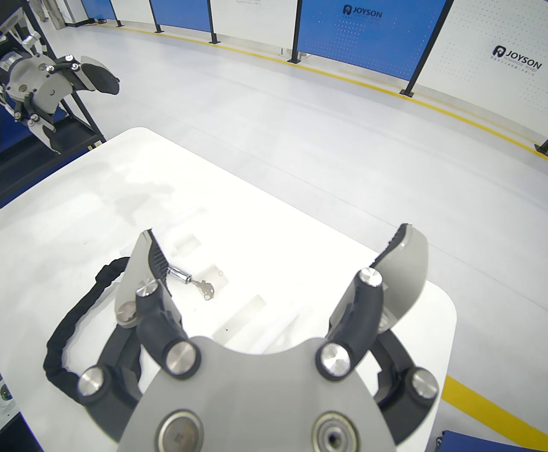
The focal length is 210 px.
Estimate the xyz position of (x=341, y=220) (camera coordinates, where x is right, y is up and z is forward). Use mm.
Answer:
(473, -12, 1269)

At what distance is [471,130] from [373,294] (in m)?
2.92

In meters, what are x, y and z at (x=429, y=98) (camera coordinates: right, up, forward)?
(1.875, 1.369, 2.165)

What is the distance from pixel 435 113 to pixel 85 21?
6.55 metres

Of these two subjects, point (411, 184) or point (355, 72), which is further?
point (355, 72)

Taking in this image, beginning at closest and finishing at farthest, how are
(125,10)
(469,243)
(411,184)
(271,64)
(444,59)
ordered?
(469,243), (411,184), (444,59), (271,64), (125,10)

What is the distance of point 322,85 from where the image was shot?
2254mm

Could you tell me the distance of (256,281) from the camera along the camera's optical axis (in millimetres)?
367

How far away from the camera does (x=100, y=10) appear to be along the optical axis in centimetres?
344.3

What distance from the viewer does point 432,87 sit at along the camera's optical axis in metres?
2.05

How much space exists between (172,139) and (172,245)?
5.136 feet

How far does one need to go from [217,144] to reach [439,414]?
2.03m

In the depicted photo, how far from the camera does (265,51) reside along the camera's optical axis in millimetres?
2683

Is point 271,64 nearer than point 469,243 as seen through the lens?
No

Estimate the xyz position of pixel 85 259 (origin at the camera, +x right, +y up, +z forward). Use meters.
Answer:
(-0.373, -0.085, 0.410)

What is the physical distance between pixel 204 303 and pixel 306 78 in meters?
2.74

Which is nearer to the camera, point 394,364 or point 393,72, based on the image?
point 394,364

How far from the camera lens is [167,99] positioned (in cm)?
201.7

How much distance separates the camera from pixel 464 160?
1635 millimetres

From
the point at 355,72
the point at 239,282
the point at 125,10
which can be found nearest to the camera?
the point at 239,282

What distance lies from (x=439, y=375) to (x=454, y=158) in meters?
2.04

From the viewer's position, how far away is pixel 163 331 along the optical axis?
6.8 centimetres

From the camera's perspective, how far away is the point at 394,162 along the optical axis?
1580 millimetres
